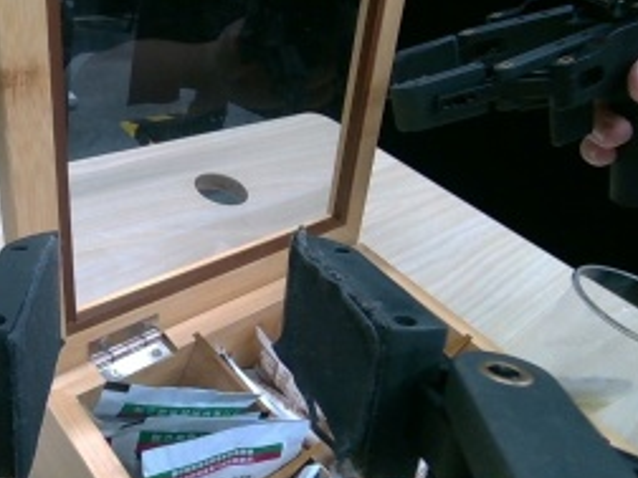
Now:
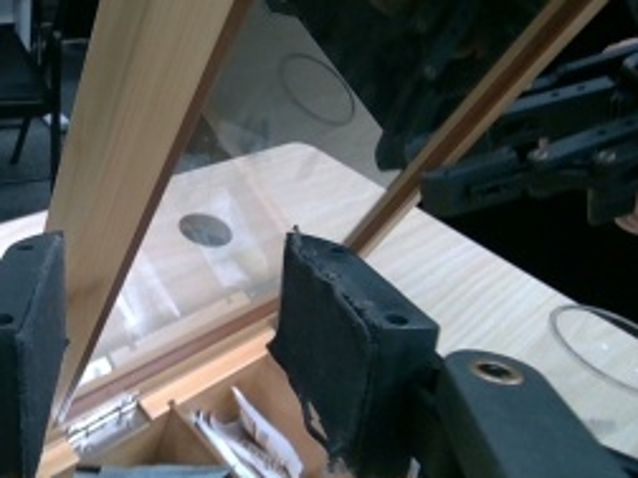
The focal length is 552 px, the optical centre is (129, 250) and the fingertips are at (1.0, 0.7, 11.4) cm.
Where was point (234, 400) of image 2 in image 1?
[256, 339]
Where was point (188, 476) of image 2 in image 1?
[215, 402]
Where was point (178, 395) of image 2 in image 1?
[202, 328]
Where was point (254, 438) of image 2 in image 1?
[274, 382]
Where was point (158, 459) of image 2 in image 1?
[184, 381]
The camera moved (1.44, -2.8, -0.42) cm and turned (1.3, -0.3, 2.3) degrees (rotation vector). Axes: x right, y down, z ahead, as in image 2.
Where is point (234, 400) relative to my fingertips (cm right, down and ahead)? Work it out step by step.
In image 1: (256, 339)
Lens distortion: small
Corrected for the turn = (256, 339) rotated by (-1.3, 0.3, -2.3) degrees = (263, 347)
Parallax in y = 347 - 400 = -53 px
Pixels from centre = 347 - 250 = 97 px
Depth = (focal length · move down - pixels from centre · move ahead) / parallax = (552 · (-2.8) - 97 · (-0.42)) / (-53) = (-1545.6 - (-40.74)) / (-53) = -1504.86 / (-53) = 28.4 cm
Right of the camera = (x - centre x) · depth / focal length = (234 - 129) · 28.4 / 552 = 5.4 cm
Down from the camera = (y - centre y) · depth / focal length = (400 - 250) · 28.4 / 552 = 7.7 cm
Offset = (right, down, depth) - fingertips = (5.4, 7.7, 28.4) - (1.0, 0.7, 11.4) = (4.4, 7.0, 17.0) cm
Would the fingertips close on that exact spot? no
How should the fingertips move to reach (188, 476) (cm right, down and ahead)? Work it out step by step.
In image 1: (215, 402)
Lens distortion: small
Corrected for the turn = (215, 402) rotated by (-1.3, 0.3, -2.3) degrees = (225, 412)
Parallax in y = 412 - 476 = -64 px
Pixels from centre = 412 - 250 = 162 px
Depth = (focal length · move down - pixels from centre · move ahead) / parallax = (552 · (-2.8) - 162 · (-0.42)) / (-64) = (-1545.6 - (-68.04)) / (-64) = -1477.56 / (-64) = 23.1 cm
Right of the camera = (x - centre x) · depth / focal length = (188 - 129) · 23.1 / 552 = 2.5 cm
Down from the camera = (y - centre y) · depth / focal length = (476 - 250) · 23.1 / 552 = 9.5 cm
Offset = (right, down, depth) - fingertips = (2.5, 9.5, 23.1) - (1.0, 0.7, 11.4) = (1.5, 8.8, 11.7) cm
Would the fingertips close on that exact spot? no
